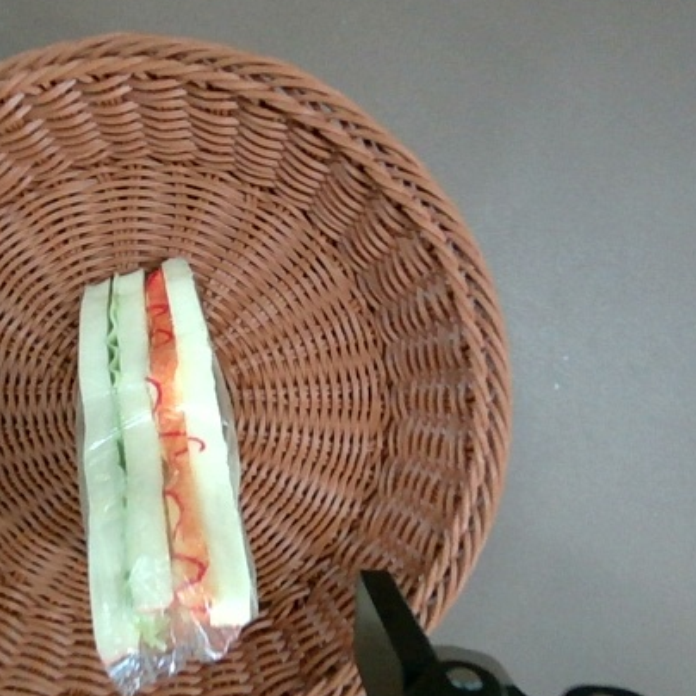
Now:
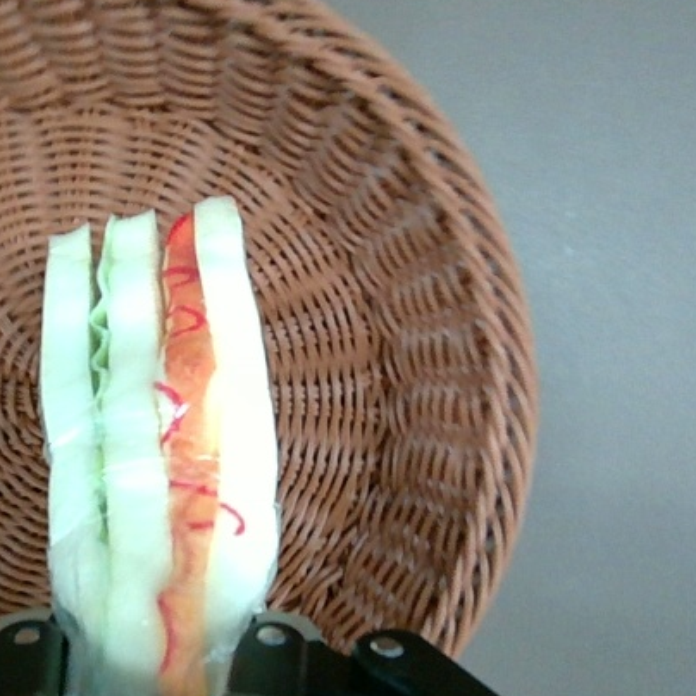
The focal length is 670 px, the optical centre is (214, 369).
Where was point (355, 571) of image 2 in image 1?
[321, 590]
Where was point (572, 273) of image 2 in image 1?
[555, 404]
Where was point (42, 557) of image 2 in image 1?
[75, 517]
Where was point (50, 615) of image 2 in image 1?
on the gripper
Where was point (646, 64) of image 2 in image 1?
[658, 257]
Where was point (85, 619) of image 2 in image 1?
moved
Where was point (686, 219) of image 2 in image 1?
[655, 386]
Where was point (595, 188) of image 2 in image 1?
[591, 342]
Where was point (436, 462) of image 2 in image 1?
[408, 528]
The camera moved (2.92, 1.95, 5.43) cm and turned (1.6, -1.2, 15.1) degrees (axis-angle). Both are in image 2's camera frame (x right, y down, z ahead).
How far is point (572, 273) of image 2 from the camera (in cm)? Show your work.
Same point in image 1: (555, 404)
Lens distortion: small
Without the rotation = (555, 404) rotated by (-1.6, 1.2, -15.1) degrees = (572, 330)
Parallax in y = 330 - 273 = 57 px
Pixels from centre = 330 - 369 = -39 px
Depth = (focal length · move down - pixels from centre · move ahead) / parallax = (670 · 1.95 - (-39) · 5.43) / 57 = (1306.5 - (-211.77)) / 57 = 1518.27 / 57 = 26.6 cm
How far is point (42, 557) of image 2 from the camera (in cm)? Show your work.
Same point in image 1: (75, 517)
Lens distortion: small
Without the rotation = (75, 517) rotated by (-1.6, 1.2, -15.1) degrees = (134, 565)
Parallax in x = 134 - 42 = 92 px
Pixels from centre = 134 - 214 = -80 px
Depth = (focal length · move right - pixels from centre · move ahead) / parallax = (670 · 2.92 - (-80) · 5.43) / 92 = (1956.4 - (-434.4)) / 92 = 2390.8 / 92 = 26.0 cm
